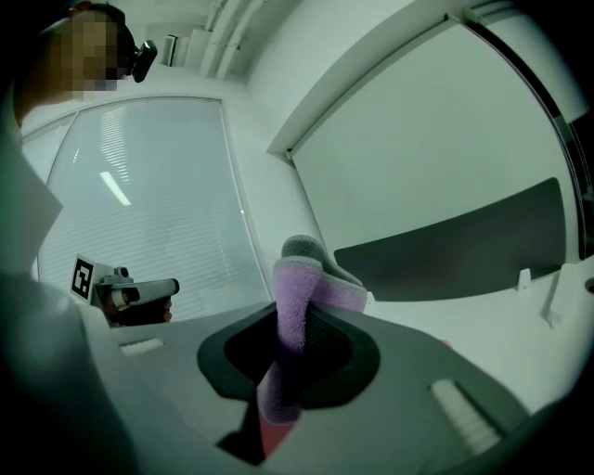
**What depth does the camera see the spot at pixel [190, 146] at in mm?**
About 639 millimeters from the camera.

**How far does the cloth near [300, 297] lie from the point of view of this shot in mm?**
Estimated at 81 millimeters.

**What is the distance between the camera and the spot at pixel [326, 223] in mm?**
Roughly 879 millimeters from the viewpoint.

**Relative to the camera, is the spot at pixel [187, 307] farther off than the spot at pixel [267, 111]? Answer yes or no.**
No.

**So how much further back is the spot at pixel [308, 153] than the spot at pixel [373, 115], then in mm?**
by 362 millimeters

**I'd like to know the distance between the spot at pixel [373, 115] and the cloth near [300, 297]. Answer in mm.**
Estimated: 841 millimeters.

